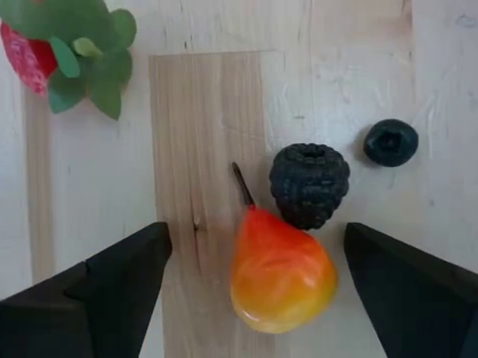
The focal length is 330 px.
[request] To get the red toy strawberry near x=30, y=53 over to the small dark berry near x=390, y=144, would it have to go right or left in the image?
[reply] right
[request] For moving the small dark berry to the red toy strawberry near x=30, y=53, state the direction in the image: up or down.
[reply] up
